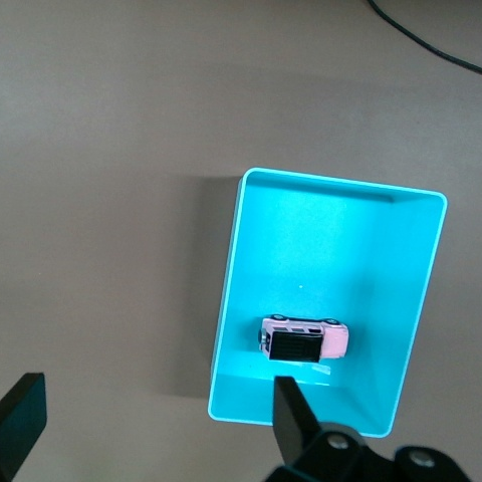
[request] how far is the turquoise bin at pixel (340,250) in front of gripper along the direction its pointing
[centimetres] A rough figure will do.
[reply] 37 cm
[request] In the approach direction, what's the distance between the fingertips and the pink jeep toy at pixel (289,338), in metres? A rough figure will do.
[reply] 0.33 m
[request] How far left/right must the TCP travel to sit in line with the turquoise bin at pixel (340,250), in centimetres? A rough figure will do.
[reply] 22 cm to the right
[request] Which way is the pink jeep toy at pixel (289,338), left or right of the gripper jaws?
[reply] right
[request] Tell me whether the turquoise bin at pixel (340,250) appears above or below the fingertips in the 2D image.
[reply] above
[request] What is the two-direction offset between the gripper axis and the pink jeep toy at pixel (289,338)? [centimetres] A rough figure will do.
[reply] 15 cm to the right, 11 cm down
